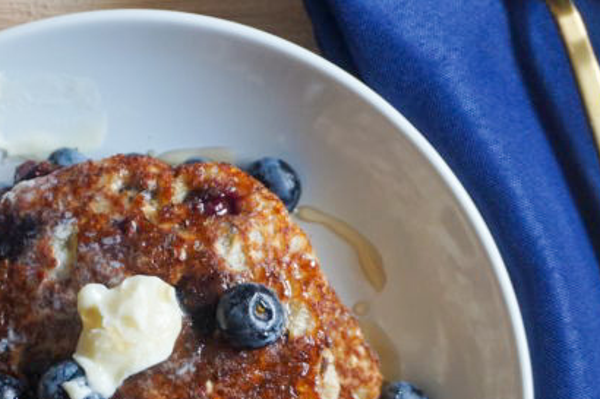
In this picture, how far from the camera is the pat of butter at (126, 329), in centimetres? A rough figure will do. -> That's 34cm.
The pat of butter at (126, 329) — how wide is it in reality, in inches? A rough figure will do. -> I'd say 1in.
